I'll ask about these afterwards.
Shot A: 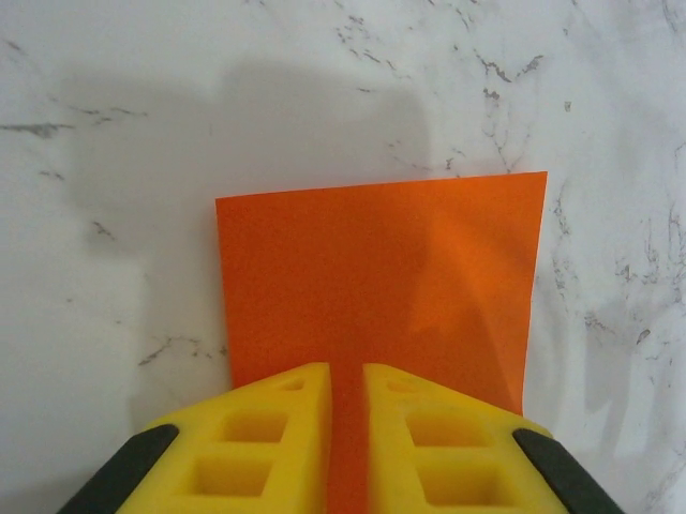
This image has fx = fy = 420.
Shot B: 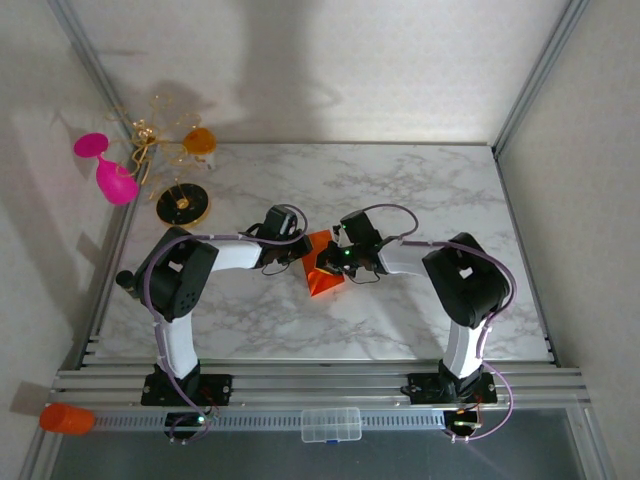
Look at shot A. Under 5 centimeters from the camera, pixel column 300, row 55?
No.
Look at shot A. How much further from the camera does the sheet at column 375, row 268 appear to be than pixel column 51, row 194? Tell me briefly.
Just about 3.5 centimeters.
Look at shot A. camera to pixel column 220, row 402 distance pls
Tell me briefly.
About 7.1 centimeters from the camera.
